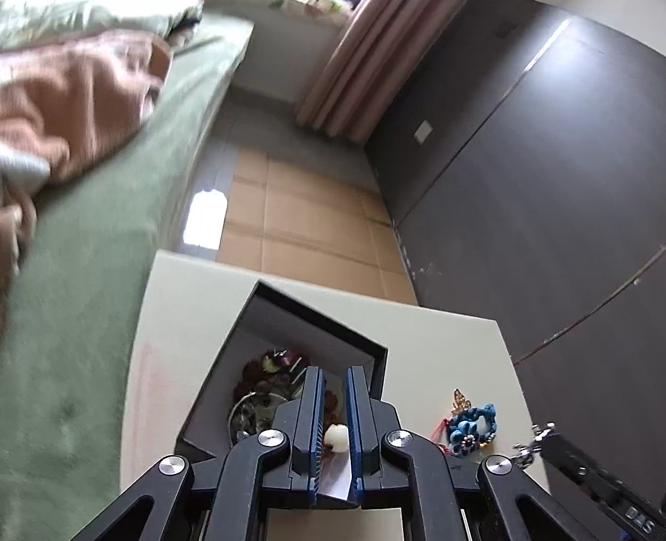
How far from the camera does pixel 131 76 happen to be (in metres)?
0.308

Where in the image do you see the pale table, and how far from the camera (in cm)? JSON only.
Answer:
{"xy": [445, 347], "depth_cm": 33.7}

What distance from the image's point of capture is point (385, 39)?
1.156 metres

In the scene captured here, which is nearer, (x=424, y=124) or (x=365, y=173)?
(x=424, y=124)

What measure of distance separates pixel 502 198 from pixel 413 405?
2.604 ft

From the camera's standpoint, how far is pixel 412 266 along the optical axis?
1167 millimetres

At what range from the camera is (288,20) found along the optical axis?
115.2 centimetres

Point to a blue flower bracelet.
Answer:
(474, 426)

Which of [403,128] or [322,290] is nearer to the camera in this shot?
[322,290]

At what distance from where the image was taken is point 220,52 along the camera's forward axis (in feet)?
2.166

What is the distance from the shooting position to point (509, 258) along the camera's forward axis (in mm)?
788

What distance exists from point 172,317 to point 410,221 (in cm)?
112.2

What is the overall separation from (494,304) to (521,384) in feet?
0.771

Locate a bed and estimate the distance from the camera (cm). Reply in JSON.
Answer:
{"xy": [84, 347], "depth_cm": 16.6}

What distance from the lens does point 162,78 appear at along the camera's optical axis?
0.401m

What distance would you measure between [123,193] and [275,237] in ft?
2.349

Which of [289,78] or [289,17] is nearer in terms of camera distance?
[289,17]

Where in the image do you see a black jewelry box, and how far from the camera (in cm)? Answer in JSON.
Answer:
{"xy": [288, 342], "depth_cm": 23.2}

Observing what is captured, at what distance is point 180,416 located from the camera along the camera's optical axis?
17.3cm

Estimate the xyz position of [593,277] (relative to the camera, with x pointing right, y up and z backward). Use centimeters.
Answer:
(58.7, -0.5, -55.2)

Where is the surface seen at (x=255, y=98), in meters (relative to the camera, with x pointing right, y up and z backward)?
(-0.390, 0.889, -1.448)
